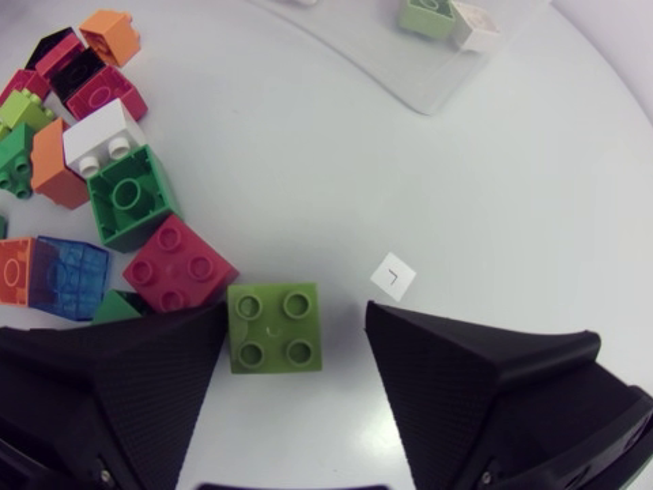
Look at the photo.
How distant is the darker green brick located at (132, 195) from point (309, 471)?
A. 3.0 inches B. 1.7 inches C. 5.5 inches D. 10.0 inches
C.
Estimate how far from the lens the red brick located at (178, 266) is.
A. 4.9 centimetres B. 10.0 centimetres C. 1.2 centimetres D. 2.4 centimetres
B.
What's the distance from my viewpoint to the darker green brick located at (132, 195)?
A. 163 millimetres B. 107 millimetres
B.
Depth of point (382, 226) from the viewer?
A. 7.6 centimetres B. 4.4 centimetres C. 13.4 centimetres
C.
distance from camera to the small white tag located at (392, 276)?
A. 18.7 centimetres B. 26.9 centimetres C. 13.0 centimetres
C.
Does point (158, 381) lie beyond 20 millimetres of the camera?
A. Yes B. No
A.
